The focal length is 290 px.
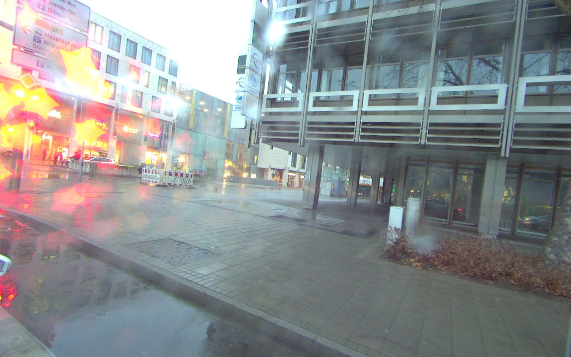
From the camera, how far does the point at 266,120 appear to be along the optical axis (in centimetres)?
1415

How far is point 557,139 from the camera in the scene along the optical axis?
29.7 ft

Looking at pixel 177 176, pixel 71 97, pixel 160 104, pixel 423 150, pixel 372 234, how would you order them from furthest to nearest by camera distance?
pixel 160 104, pixel 71 97, pixel 177 176, pixel 423 150, pixel 372 234

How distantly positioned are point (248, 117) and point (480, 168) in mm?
11057

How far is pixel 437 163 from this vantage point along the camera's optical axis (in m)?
14.4

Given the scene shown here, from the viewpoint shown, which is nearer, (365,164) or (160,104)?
(365,164)

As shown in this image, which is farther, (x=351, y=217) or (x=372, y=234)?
(x=351, y=217)

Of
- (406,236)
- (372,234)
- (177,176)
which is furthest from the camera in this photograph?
(177,176)

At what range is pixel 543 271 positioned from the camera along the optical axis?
223 inches

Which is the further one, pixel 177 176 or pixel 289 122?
pixel 177 176

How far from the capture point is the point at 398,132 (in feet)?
40.3

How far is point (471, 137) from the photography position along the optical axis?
33.0 ft

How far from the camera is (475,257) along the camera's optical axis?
609cm

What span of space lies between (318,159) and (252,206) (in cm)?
392

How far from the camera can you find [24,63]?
946 cm

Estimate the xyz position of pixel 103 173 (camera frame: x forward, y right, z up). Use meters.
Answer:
(24.36, -15.25, 1.01)

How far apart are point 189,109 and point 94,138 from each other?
751 inches

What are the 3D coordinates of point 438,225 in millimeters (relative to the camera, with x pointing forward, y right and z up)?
(13701, 7071, -1725)

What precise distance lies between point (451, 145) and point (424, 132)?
990 mm

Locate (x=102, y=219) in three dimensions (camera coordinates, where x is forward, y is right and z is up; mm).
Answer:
(7030, -4417, -748)

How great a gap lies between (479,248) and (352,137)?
785cm

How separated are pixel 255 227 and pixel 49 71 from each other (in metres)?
8.91

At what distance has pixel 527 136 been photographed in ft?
33.7
